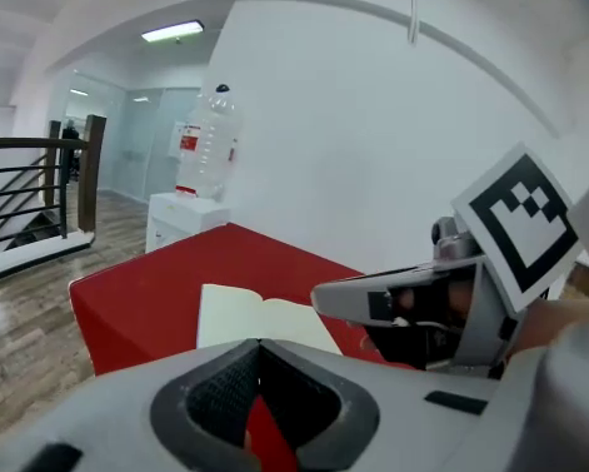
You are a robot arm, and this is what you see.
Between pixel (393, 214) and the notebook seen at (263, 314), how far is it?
780 mm.
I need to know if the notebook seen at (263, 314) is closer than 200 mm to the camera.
No.
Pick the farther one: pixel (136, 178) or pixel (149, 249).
Pixel (136, 178).
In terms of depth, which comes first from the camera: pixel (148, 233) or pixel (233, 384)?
Pixel (233, 384).
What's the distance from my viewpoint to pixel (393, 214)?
879 mm.
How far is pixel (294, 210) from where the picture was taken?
922 mm.
